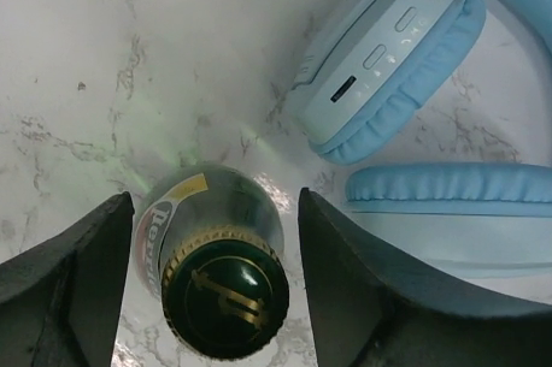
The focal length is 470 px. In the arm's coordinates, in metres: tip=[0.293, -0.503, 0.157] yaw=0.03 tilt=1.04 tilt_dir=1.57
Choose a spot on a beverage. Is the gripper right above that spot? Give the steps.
Beverage: pixel (219, 276)
Going straight down, the gripper lands at: (203, 213)
Gap right in the image ≈ -0.001 m
Gap up in the image ≈ -0.017 m
Image right, in the arm's axes = (cos(yaw), sin(yaw)) = (cos(0.03), sin(0.03)) = (1.000, 0.030)
Image up, in the arm's axes = (-sin(yaw), cos(yaw)) = (-0.030, 1.000)
Move = gap right * image right + gap up * image up = -0.001 * (1.000, 0.030) + (-0.017) * (-0.030, 1.000) = (0.000, -0.017) m
New position = tip + move = (0.293, -0.503) + (0.000, -0.017) = (0.293, -0.520) m
Distance to move = sqrt(0.000^2 + (-0.017)^2) = 0.017 m
Lined up (within 0.02 m)? 0.017 < 0.02, so yes
